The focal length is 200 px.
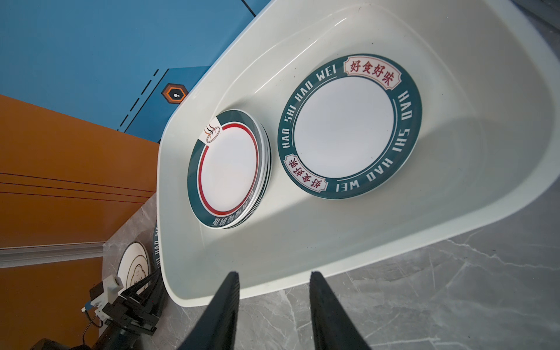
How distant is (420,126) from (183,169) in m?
0.408

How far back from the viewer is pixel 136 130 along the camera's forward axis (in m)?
0.406

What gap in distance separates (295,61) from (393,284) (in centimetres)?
33.1

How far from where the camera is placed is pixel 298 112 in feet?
0.998

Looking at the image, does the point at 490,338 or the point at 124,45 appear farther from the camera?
the point at 124,45

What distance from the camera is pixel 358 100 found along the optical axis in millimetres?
261

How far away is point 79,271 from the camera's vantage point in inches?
27.51

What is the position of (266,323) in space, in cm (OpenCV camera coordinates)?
(-1.0, 21.5, 29.2)

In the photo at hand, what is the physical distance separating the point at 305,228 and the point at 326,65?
0.221 meters

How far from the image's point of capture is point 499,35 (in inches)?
5.51

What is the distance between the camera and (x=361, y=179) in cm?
23.5

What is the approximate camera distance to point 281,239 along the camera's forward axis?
0.300 metres

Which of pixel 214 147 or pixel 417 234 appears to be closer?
pixel 417 234

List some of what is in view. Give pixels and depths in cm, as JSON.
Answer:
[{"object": "plastic bin", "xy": [302, 242], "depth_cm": 27.9}]

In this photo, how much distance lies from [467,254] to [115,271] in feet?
2.795

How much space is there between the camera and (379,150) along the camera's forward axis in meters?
0.234

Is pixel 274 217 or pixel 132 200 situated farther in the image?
pixel 132 200

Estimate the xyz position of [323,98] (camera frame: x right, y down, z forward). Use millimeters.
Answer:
(74, -98, 289)
